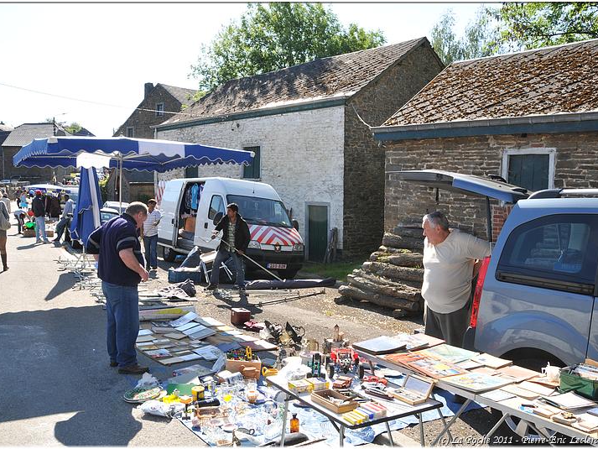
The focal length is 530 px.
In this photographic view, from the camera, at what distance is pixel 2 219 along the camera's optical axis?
39.0 ft

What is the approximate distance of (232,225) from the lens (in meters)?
11.1

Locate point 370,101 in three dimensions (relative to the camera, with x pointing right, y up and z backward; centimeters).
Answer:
(231, 400, -1737)

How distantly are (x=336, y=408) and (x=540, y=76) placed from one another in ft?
38.4

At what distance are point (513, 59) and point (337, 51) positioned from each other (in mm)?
24698

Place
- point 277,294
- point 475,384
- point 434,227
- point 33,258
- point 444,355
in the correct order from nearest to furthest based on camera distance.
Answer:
point 475,384 < point 444,355 < point 434,227 < point 277,294 < point 33,258

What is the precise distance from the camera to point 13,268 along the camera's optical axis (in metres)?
13.3

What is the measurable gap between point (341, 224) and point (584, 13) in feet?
48.3

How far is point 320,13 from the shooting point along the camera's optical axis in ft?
125

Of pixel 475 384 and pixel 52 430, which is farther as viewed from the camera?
pixel 52 430

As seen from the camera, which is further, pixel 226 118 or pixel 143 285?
pixel 226 118

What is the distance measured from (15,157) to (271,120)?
941 cm

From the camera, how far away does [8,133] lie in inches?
2766

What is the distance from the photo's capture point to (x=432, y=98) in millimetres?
14054

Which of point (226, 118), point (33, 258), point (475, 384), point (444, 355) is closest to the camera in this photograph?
point (475, 384)

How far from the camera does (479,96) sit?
514 inches

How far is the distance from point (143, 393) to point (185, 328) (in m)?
2.61

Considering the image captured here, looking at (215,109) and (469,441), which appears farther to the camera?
(215,109)

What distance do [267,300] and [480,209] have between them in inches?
204

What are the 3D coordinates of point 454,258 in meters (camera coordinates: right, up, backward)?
(1.58, -0.35, -5.46)

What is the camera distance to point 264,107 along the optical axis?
19259mm

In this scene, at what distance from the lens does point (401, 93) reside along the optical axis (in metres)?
18.7

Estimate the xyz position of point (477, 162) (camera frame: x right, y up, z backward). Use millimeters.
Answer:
(4025, 1400, -12128)
